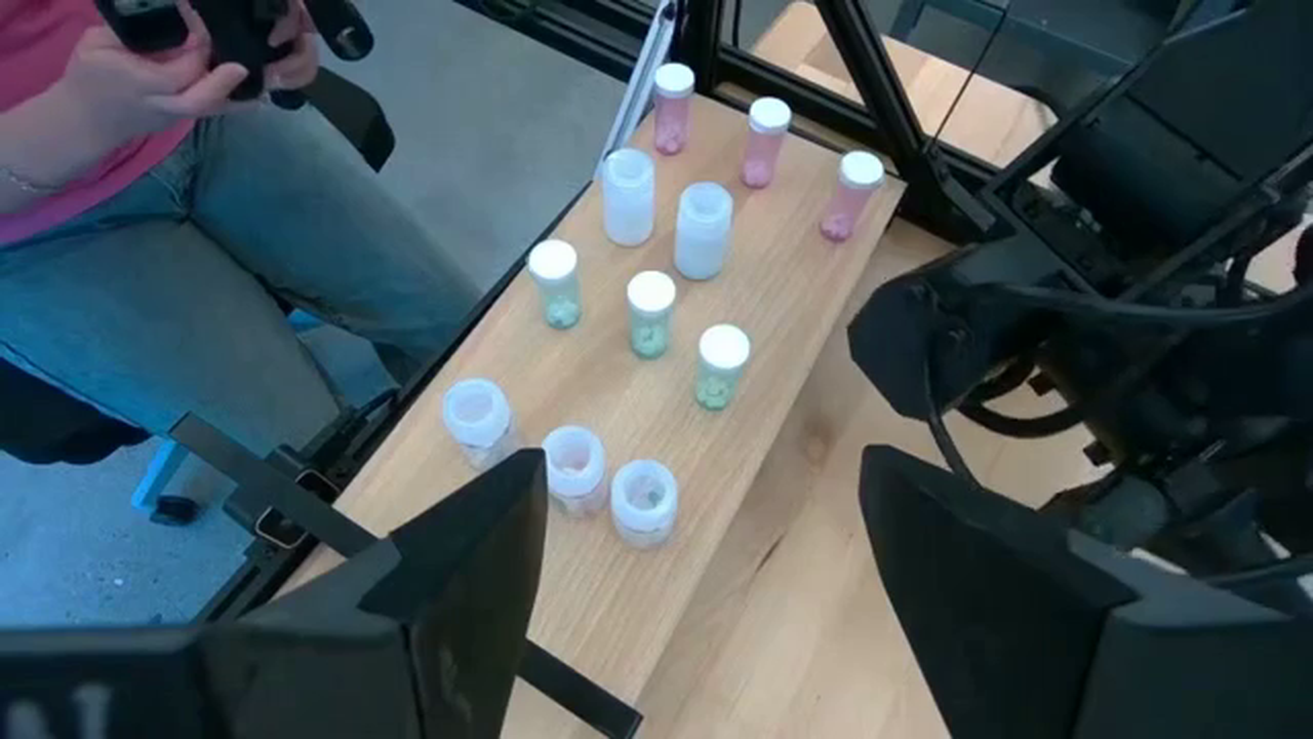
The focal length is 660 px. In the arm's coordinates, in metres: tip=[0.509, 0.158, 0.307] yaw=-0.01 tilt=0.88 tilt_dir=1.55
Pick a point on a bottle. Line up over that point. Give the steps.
Bottle: pixel (704, 222)
Spot straight below the gripper: (674, 669)
Offset right in the image ≈ 0.015 m
Offset up in the image ≈ 0.238 m
Image right, in the arm's axes = (cos(yaw), sin(yaw)) = (cos(-0.01), sin(-0.01)) = (1.000, -0.010)
Image up, in the arm's axes = (-sin(yaw), cos(yaw)) = (0.010, 1.000)
Move = offset right × image right + offset up × image up = 0.015 × (1.000, -0.010) + 0.238 × (0.010, 1.000) = (0.017, 0.238) m
Target = tip + move = (0.509, 0.158) + (0.017, 0.238) = (0.526, 0.396) m
Distance to move = √(0.017² + 0.238²) = 0.239 m
Already lined up (within 0.02 m)? 0.239 ≥ 0.02, so no
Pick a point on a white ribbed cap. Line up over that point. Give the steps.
White ribbed cap: pixel (858, 165)
Spot straight below the gripper: (674, 669)
Offset right in the image ≈ 0.112 m
Offset up in the image ≈ 0.280 m
Image right, in the arm's axes = (cos(yaw), sin(yaw)) = (cos(-0.01), sin(-0.01)) = (1.000, -0.010)
Image up, in the arm's axes = (-sin(yaw), cos(yaw)) = (0.010, 1.000)
Move = offset right × image right + offset up × image up = 0.112 × (1.000, -0.010) + 0.280 × (0.010, 1.000) = (0.115, 0.279) m
Target = tip + move = (0.509, 0.158) + (0.115, 0.279) = (0.624, 0.437) m
Distance to move = √(0.115² + 0.279²) = 0.302 m
Already lined up (within 0.02 m)? 0.302 ≥ 0.02, so no
